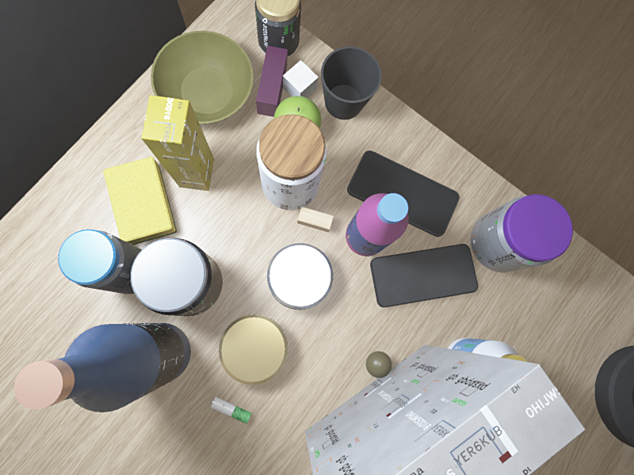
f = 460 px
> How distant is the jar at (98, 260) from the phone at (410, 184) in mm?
407
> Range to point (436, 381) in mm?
450
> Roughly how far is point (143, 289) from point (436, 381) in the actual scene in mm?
314
